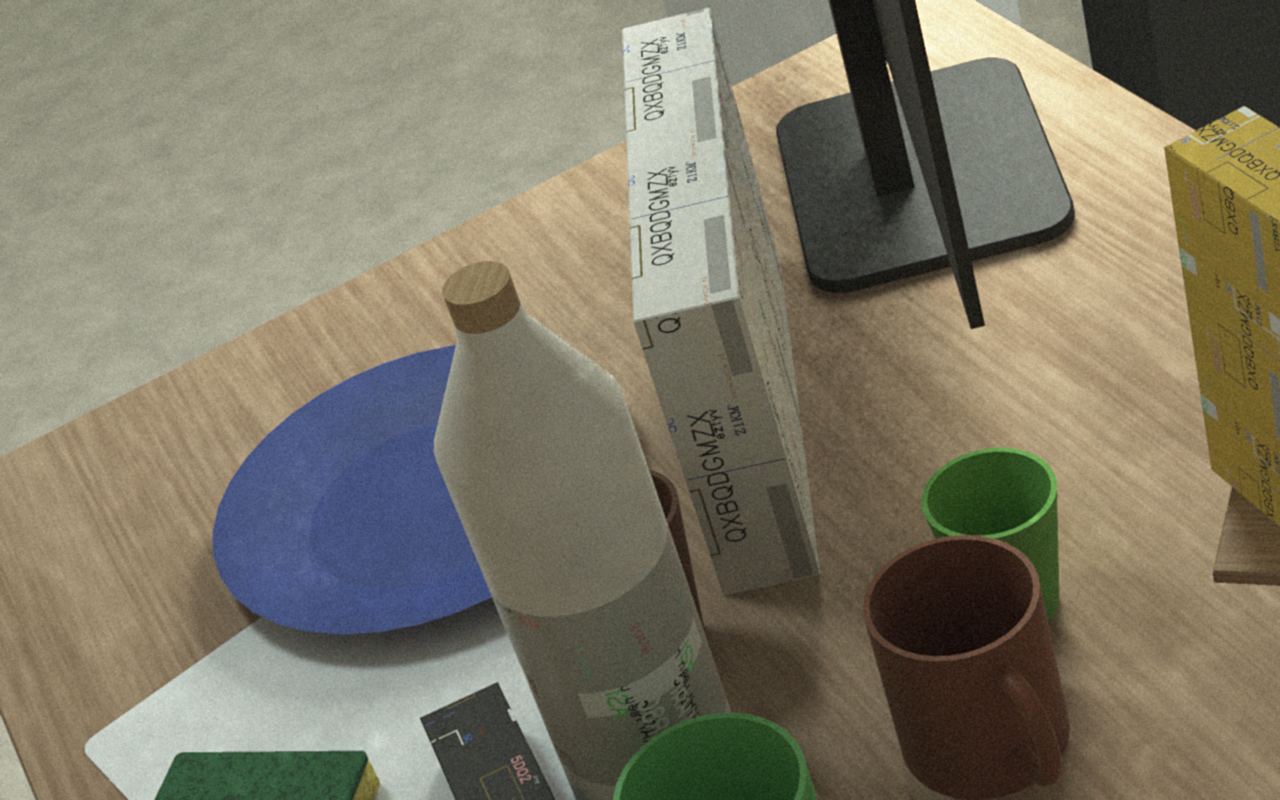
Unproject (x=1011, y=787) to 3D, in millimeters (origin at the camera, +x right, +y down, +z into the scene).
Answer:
(175, 183, 1105)

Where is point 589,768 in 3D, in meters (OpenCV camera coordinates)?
(-0.024, 0.176, 1.120)

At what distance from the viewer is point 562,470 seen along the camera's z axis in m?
1.004

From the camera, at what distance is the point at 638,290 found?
3.845ft

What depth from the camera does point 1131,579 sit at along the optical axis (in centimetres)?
119.7

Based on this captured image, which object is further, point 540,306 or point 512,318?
point 540,306

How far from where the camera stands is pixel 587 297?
1521 millimetres

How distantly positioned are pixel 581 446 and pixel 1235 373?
0.293 metres

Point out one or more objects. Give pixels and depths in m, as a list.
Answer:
- mug (979, 694): 1.066 m
- monitor (880, 179): 1.498 m

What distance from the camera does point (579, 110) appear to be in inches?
132.32

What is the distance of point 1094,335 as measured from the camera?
1.357 metres

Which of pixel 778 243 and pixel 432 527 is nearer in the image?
pixel 432 527

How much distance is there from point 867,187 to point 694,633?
1.635ft

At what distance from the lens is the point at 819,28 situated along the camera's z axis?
7.818ft

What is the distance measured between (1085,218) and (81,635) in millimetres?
659

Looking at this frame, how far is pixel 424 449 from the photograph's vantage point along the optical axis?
143.1 cm

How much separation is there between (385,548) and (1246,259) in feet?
1.895

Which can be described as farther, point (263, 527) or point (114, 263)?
point (114, 263)
